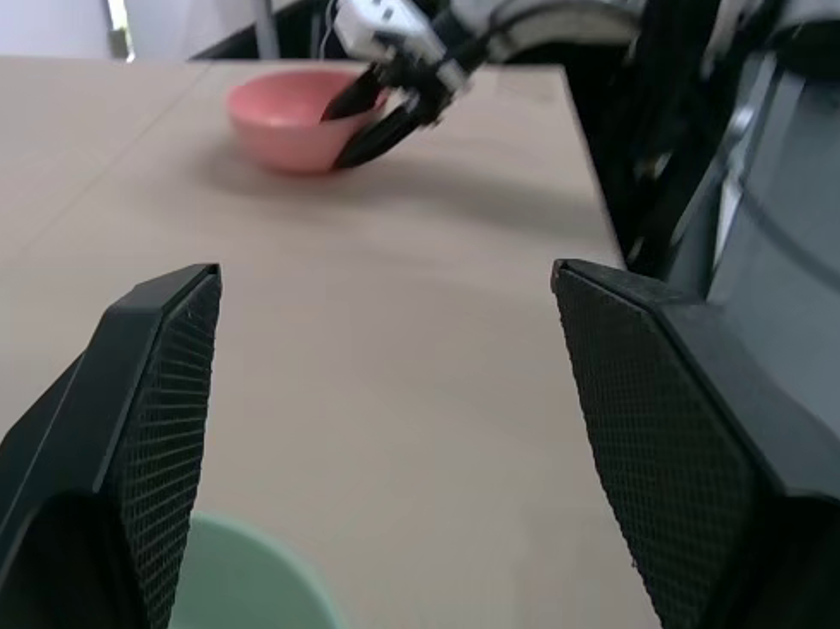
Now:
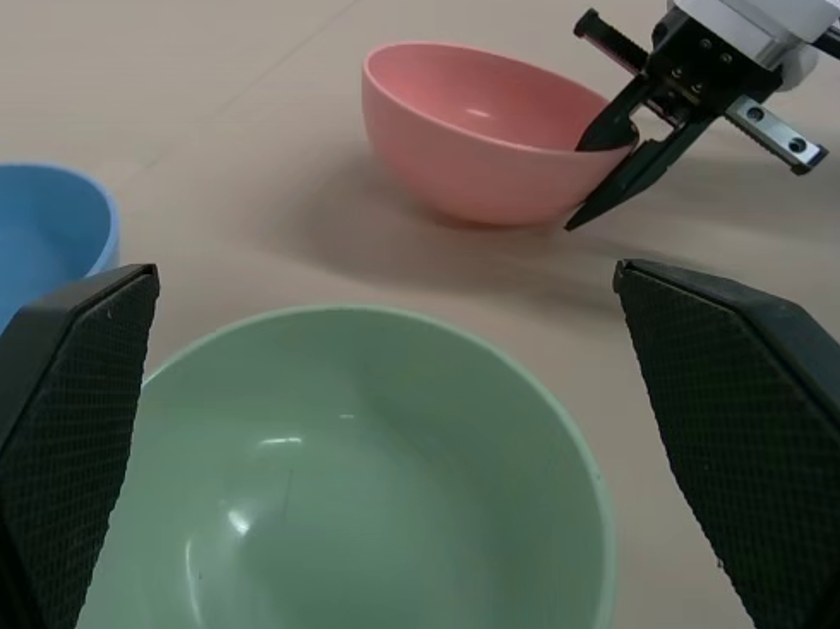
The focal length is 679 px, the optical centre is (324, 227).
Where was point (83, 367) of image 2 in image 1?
on the gripper
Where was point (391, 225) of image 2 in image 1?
hidden
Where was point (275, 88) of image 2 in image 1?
[75, 230]
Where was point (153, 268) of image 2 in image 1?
on the gripper
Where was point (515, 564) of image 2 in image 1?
out of view
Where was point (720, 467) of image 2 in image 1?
on the gripper
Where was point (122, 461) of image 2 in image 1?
on the gripper
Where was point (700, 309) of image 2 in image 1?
on the gripper
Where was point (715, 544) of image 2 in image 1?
on the gripper
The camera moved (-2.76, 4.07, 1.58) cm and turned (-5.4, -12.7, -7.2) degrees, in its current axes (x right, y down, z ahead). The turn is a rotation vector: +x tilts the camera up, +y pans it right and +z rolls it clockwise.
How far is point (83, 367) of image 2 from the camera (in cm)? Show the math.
Same point in image 1: it moves with the camera, so can't triangulate
Estimated depth ≈ 7.3 cm
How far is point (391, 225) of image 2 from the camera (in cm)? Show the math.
Same point in image 1: hidden, so can't triangulate
Estimated depth ≈ 33.5 cm
